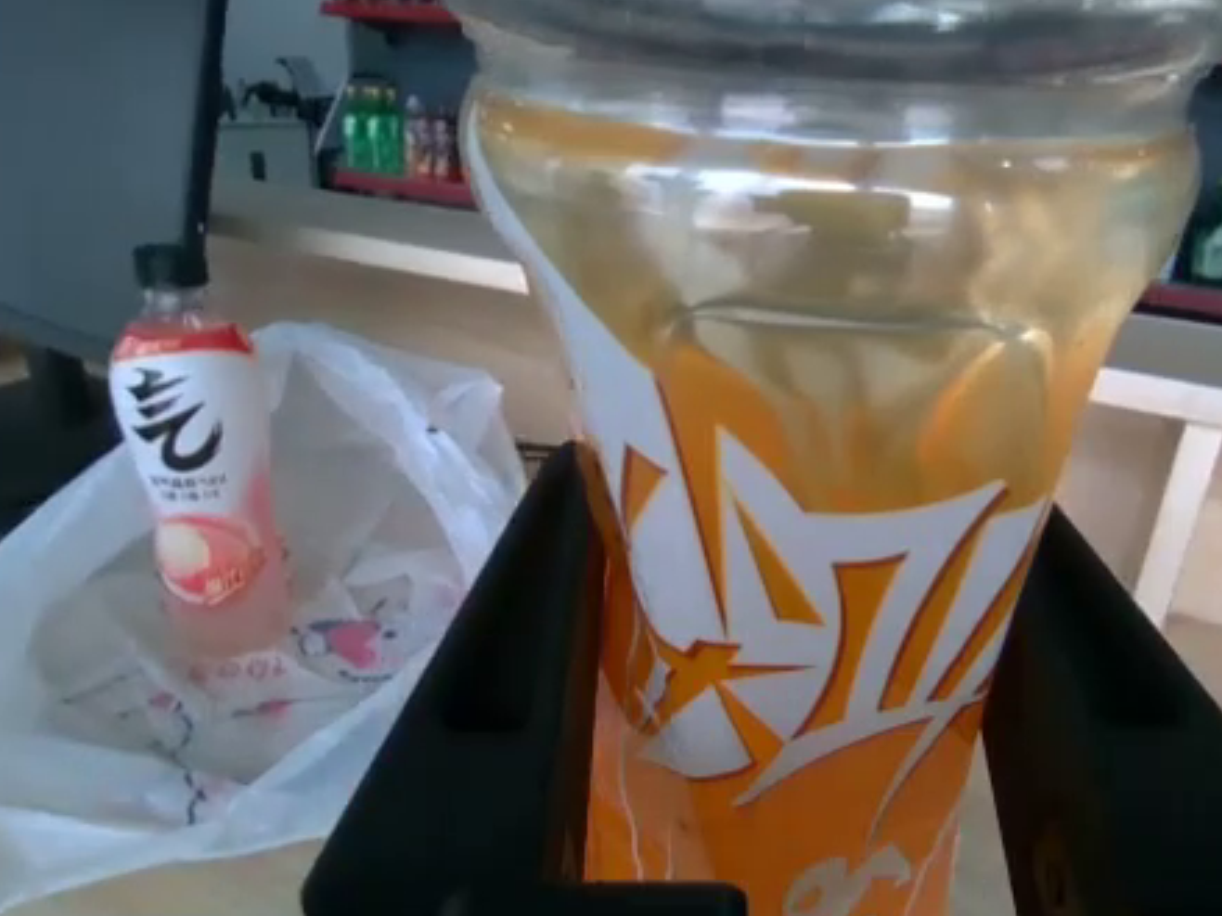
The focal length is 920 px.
In real life, the bottle @ column 187, row 382 is about 8.1 inches long.
From the look of it, the bottle @ column 187, row 382 is 16.4 inches from the camera.
